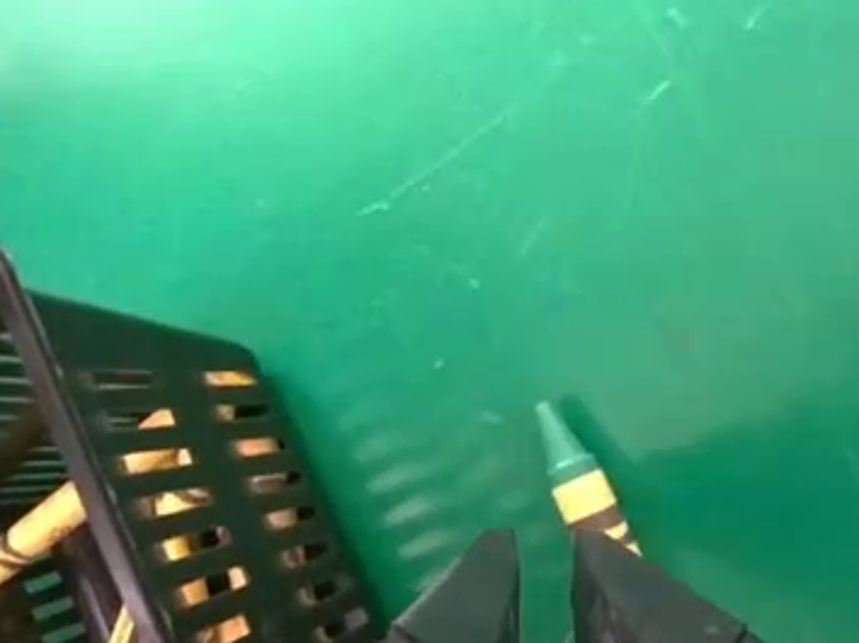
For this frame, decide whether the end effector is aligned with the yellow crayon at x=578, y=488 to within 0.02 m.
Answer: Yes.
